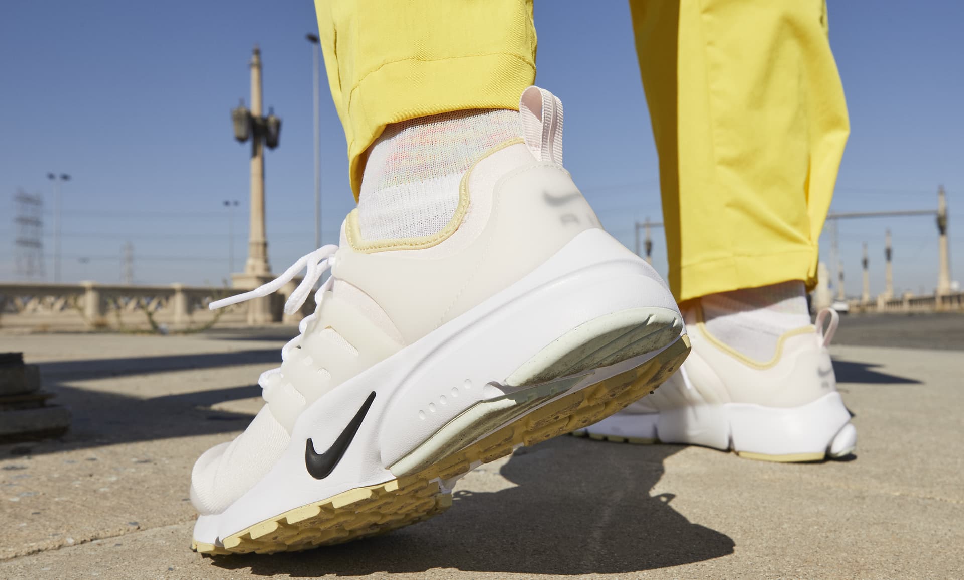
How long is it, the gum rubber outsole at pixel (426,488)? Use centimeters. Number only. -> 26.3
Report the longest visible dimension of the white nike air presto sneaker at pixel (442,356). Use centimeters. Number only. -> 25.3
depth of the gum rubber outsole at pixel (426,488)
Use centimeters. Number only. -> 47.1
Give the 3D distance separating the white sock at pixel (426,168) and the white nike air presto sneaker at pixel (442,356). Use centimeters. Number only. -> 11.1
